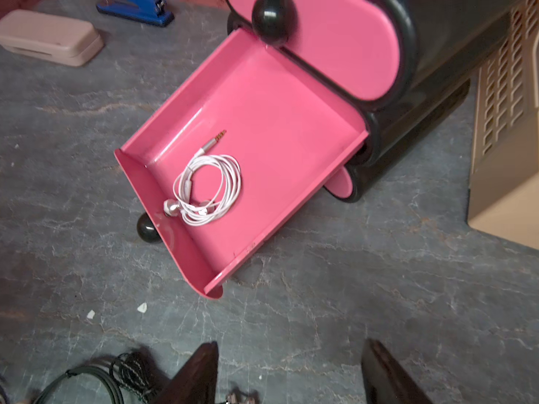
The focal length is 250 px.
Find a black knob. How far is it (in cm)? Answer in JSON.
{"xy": [275, 22], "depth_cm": 15.9}
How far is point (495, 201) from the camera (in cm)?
22.3
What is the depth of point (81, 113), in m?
0.351
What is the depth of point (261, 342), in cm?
22.2
